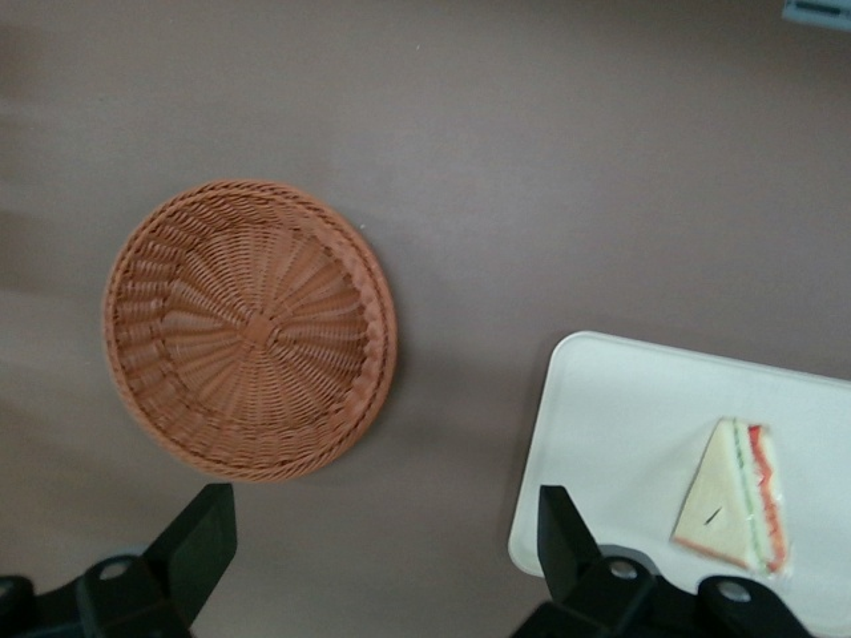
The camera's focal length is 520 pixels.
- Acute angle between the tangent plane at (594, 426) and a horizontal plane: 0°
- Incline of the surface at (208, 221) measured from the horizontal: 58°
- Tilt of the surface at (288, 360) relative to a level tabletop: 0°
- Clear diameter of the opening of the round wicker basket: 0.274 meters
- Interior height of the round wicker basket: 0.046 meters
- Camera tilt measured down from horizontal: 83°
